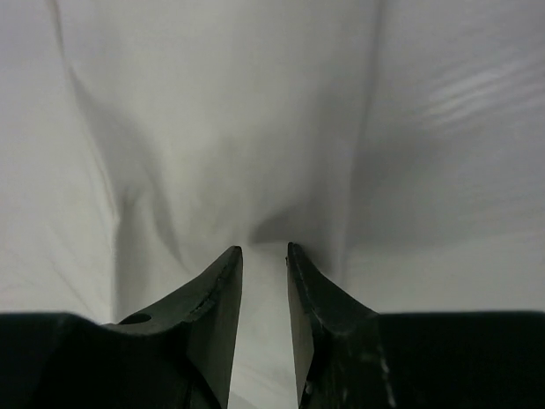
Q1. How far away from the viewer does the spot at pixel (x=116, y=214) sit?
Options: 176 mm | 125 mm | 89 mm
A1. 176 mm

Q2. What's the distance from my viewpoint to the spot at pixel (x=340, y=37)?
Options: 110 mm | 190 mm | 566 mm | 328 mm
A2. 110 mm

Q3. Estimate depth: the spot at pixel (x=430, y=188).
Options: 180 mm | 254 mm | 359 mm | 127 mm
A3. 127 mm

